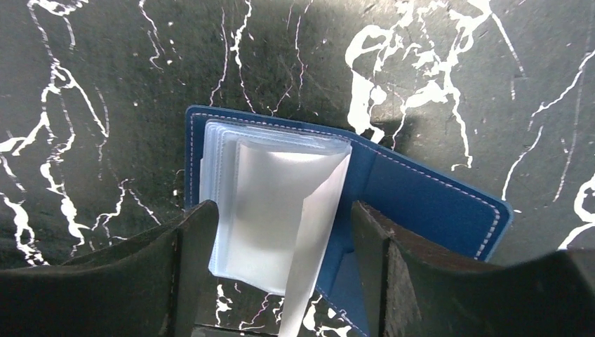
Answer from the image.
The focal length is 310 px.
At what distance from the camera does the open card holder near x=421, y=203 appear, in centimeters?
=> About 12.3 centimeters.
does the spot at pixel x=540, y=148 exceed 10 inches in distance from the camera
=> No.
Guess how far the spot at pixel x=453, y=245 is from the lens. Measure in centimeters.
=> About 11.5 centimeters.
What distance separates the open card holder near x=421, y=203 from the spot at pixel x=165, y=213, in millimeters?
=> About 143 millimeters.
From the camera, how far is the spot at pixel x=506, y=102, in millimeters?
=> About 145 millimeters.
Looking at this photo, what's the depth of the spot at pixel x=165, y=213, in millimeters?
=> About 183 millimeters.
